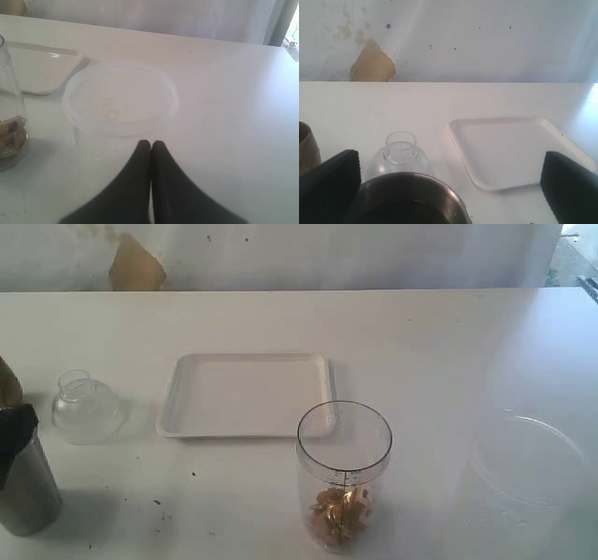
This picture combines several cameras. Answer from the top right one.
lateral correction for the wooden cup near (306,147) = Left: 167 millimetres
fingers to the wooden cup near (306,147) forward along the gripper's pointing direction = 134 millimetres
